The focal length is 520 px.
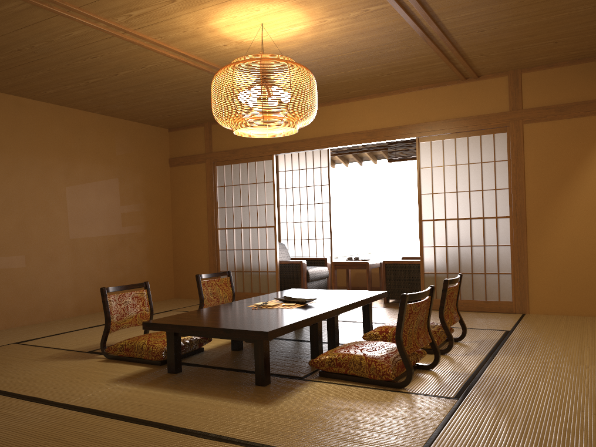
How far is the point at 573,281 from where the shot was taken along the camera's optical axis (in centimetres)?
511

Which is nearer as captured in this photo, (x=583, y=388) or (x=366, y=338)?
(x=583, y=388)

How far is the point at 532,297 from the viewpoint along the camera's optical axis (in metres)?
5.29

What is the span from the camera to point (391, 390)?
116 inches

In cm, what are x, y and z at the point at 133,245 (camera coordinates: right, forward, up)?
(-222, 703, -29)

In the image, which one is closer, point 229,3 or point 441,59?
point 229,3

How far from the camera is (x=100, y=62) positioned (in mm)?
4700

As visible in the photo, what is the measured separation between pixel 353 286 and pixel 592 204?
381cm

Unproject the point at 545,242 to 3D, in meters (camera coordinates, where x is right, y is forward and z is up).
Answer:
(2.48, 5.23, -0.19)

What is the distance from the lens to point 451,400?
274 cm

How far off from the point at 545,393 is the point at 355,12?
111 inches

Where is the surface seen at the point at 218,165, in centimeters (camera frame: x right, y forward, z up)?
(-112, 730, 81)

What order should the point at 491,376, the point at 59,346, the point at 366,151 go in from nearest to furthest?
the point at 491,376
the point at 59,346
the point at 366,151

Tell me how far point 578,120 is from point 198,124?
476 cm

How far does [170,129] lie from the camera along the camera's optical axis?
769 centimetres

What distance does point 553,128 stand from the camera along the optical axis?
520 cm

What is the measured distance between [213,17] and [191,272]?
4393 mm

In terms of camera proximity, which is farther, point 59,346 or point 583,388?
point 59,346

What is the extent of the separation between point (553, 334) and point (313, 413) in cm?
263

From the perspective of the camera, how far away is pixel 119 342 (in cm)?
389

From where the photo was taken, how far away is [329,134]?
6.41m

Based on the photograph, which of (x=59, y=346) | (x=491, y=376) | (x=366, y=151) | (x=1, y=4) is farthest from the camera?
(x=366, y=151)

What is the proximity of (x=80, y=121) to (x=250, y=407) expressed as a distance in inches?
193
